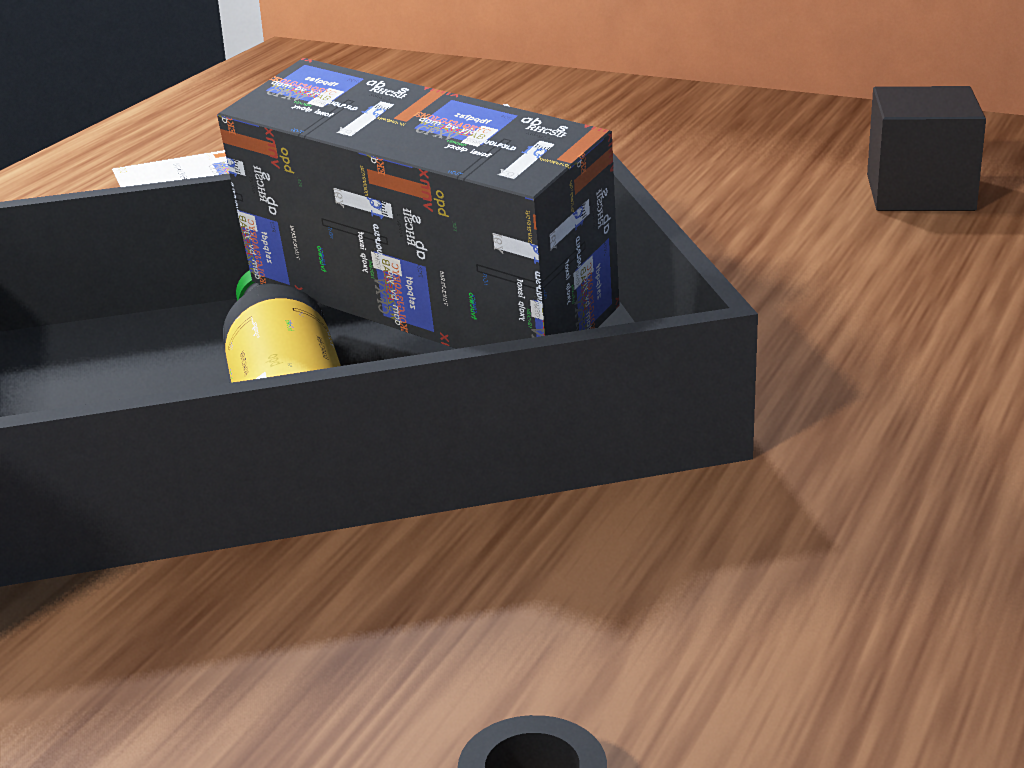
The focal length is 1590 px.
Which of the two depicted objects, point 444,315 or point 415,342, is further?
point 415,342

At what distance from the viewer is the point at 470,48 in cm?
131.0

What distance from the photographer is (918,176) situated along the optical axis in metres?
0.976

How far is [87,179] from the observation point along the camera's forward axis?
1.098 metres

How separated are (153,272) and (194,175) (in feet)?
0.730

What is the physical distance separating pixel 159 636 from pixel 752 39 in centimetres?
74.2

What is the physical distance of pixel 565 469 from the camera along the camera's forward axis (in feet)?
2.342

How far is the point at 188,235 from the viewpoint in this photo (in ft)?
2.901

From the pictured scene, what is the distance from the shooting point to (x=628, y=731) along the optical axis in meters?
0.575

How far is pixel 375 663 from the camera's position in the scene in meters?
0.615

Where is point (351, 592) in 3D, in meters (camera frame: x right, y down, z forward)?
(-0.066, 0.086, 0.657)

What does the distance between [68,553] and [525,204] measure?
24.5cm

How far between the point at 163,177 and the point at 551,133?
449 millimetres

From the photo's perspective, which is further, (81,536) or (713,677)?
(81,536)

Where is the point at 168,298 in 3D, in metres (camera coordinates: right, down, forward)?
(-0.194, -0.048, 0.899)

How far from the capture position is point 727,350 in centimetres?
70.6

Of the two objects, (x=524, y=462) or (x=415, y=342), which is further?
(x=415, y=342)
